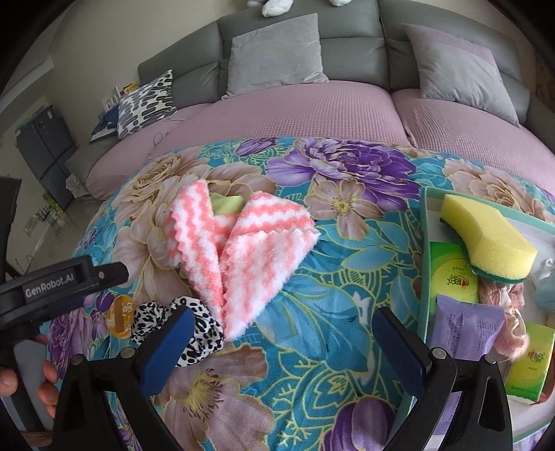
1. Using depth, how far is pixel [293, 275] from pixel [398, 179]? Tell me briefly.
Roughly 17.4 centimetres.
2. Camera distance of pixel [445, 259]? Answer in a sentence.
I'd estimate 13.0 centimetres.
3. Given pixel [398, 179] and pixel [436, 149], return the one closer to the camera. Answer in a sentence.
Pixel [398, 179] is closest.
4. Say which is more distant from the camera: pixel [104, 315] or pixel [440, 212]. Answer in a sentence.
That would be pixel [104, 315].
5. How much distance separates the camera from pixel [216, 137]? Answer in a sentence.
The depth is 42.6 centimetres.
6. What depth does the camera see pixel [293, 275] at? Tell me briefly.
18.1 centimetres from the camera.
